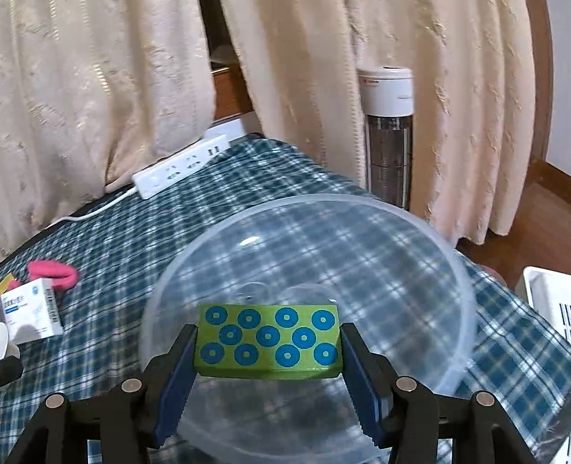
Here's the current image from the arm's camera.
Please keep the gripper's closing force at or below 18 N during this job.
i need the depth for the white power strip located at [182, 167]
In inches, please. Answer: 18.0 inches.
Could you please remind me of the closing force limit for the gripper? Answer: The gripper's closing force limit is 18 N.
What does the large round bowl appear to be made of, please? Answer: Translucent plastic, it seems.
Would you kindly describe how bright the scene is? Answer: Well lit and fairly bright.
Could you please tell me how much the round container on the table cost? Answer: I'm sorry, but the photo can't show what it cost.
